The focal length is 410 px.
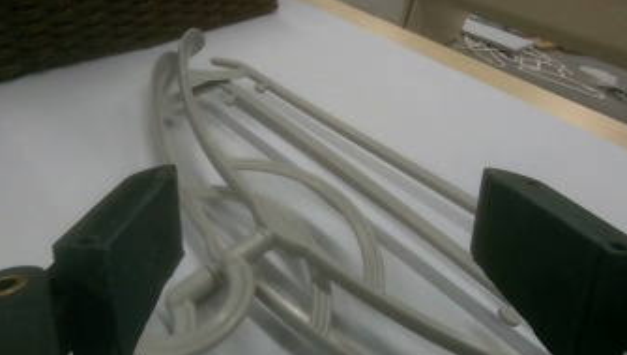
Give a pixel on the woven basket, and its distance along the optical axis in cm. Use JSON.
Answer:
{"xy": [81, 0], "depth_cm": 33.6}

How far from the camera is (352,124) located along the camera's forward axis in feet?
1.125

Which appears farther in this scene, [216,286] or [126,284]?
[216,286]

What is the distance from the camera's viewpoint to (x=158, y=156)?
283 mm

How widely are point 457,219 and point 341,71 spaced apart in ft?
0.663

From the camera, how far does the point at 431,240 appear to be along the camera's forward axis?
0.256 metres

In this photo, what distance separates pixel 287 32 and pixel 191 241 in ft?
1.024

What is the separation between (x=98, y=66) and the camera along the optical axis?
364mm

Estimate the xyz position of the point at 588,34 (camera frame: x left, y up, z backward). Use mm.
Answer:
(-911, 477, -1378)

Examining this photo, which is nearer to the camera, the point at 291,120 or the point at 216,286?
the point at 216,286

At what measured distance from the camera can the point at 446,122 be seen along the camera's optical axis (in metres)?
0.361

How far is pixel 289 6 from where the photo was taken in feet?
1.734

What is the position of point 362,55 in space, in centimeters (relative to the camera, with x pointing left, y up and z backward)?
(-5.3, 13.5, -44.4)

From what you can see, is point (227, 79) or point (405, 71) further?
point (405, 71)

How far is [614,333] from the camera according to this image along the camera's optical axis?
73 millimetres

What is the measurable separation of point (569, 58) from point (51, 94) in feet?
8.229

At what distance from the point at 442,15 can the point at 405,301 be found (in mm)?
2012

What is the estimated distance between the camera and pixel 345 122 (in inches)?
13.51
